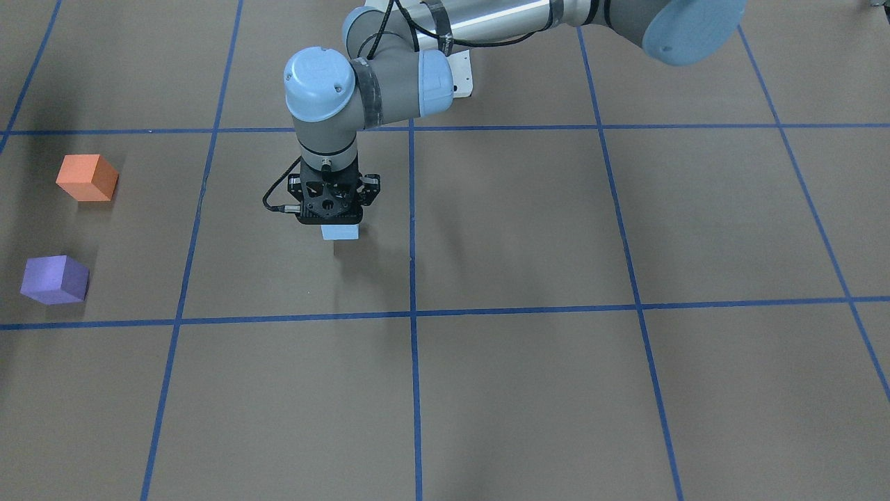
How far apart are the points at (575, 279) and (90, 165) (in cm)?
89.4
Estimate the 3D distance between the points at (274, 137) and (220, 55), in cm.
26.8
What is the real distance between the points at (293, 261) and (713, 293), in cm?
77.0
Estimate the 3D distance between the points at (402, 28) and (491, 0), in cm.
13.4
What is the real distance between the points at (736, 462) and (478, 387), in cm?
42.1
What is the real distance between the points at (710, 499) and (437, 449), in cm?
42.5
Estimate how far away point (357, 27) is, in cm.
64.6
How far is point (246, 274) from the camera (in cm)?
84.9
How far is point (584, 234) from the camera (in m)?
0.920
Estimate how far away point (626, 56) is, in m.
1.118
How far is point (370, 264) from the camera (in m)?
0.872
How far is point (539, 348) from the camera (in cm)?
81.9
